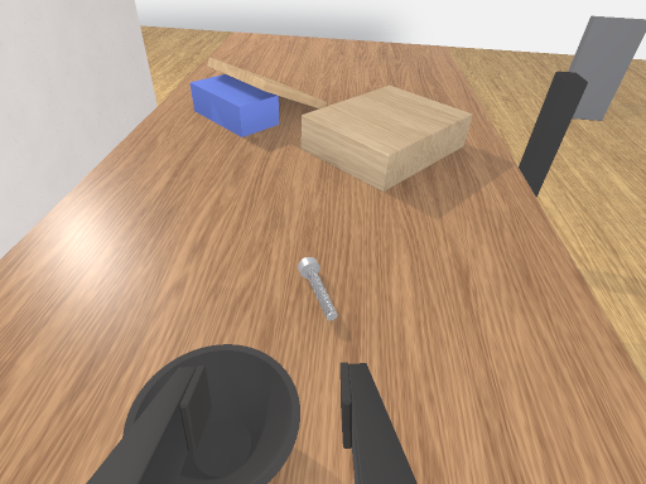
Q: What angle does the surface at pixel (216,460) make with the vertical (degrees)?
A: 90 degrees
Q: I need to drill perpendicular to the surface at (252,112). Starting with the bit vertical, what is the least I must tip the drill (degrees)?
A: 90 degrees
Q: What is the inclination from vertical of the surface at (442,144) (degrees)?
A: 0 degrees
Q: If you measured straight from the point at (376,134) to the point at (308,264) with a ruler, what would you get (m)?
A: 0.227 meters
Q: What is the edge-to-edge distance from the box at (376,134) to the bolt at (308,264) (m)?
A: 0.164 meters
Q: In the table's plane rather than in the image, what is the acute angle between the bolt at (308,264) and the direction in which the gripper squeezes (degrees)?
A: 71 degrees
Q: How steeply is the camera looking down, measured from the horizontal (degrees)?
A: 40 degrees
